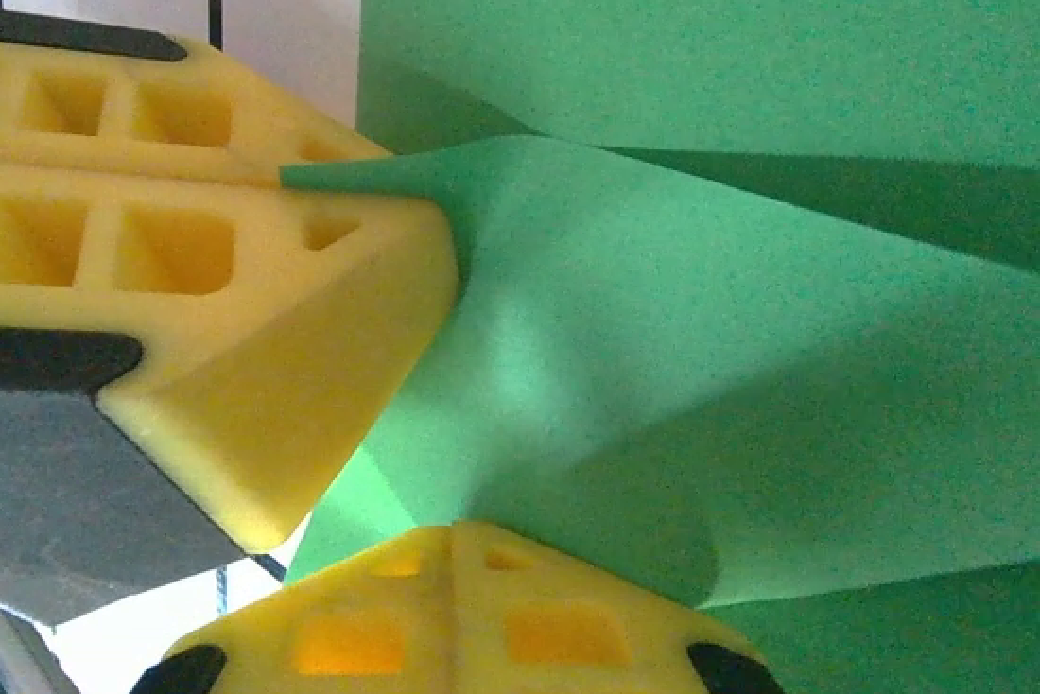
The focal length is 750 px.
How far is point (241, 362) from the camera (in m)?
0.063
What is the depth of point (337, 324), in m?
0.071
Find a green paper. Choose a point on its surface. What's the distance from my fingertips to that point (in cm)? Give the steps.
Where the fingertips would meet: at (450, 567), depth ≈ 9.3 cm
Green paper: at (730, 396), depth ≈ 6.5 cm
Forward = object depth - fingertip depth = 6.5 - 9.3 = -2.8 cm
Right of the fingertips ≈ 2.4 cm
Down from the fingertips ≈ -2.5 cm
Distance = √(forward² + right² + down²) = √((-2.8)² + 2.4² + (-2.5)²) = 4.5 cm
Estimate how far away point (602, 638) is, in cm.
6.9
